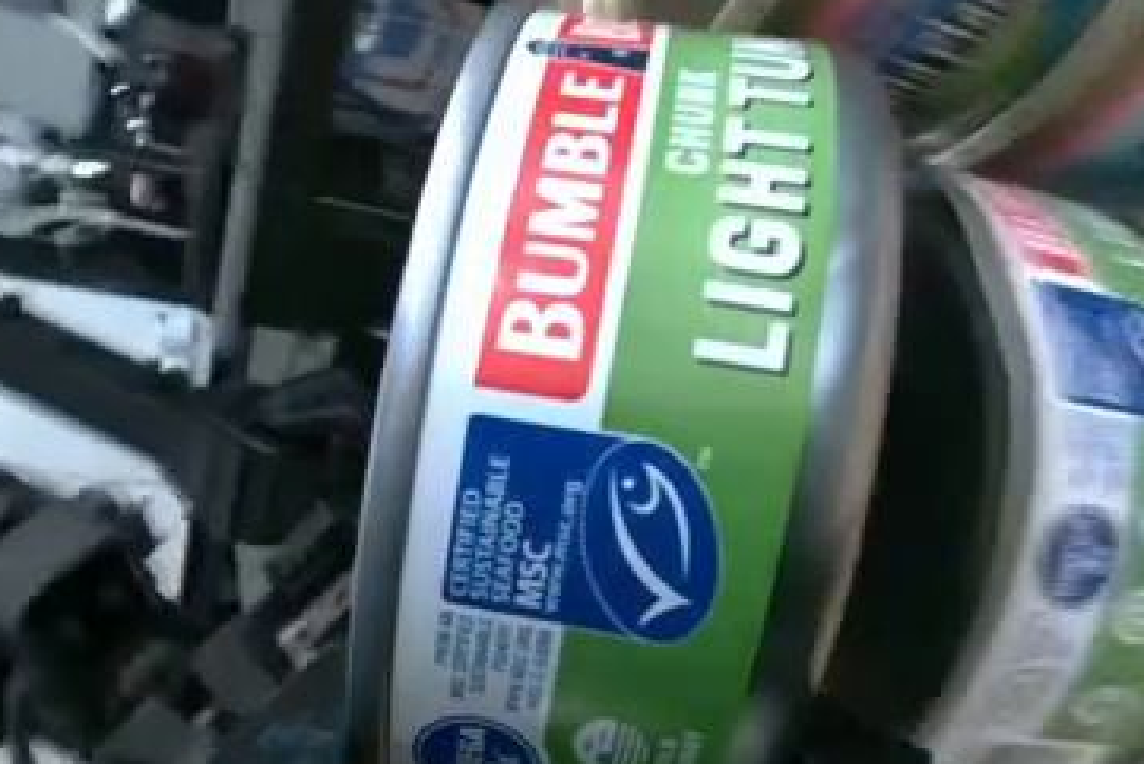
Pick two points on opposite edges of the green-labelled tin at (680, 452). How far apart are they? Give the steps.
True span ≈ 3.6 cm
Edge pixels: (381, 408), (867, 480)
Span in the image = √((867 − 381)² + (480 − 408)²) = 491 px
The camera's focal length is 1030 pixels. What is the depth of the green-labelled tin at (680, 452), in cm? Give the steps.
Depth = focal length × true span / span in the image = 1030 × 3.6 / 491 = 7.6 cm
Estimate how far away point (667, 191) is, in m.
0.079
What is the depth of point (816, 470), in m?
0.075
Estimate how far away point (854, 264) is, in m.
0.076
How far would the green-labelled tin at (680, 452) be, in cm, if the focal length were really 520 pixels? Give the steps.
Depth = focal length × true span / span in the image = 520 × 3.6 / 491 = 3.8 cm
